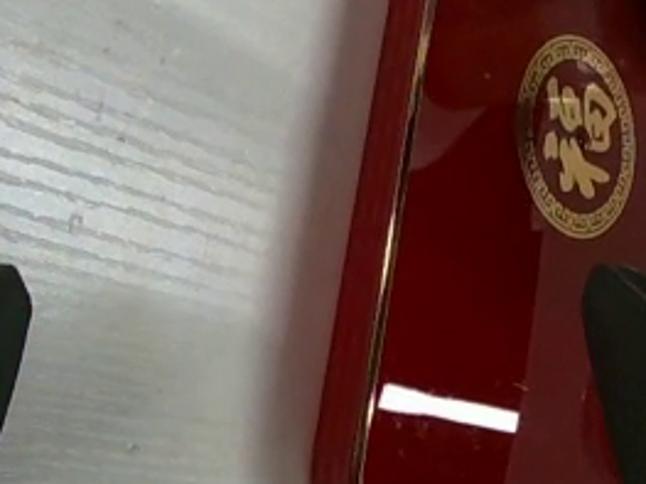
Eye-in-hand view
Is it the case that the point at (639,111) lies farther from the camera than the point at (11,374)? Answer yes or no.
Yes.
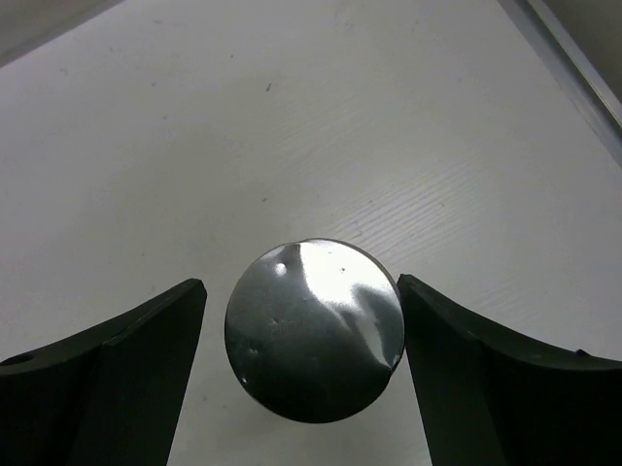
Is it the case that the point at (317,75) lies farther from the camera than the point at (84,445)? Answer yes or no.
Yes.
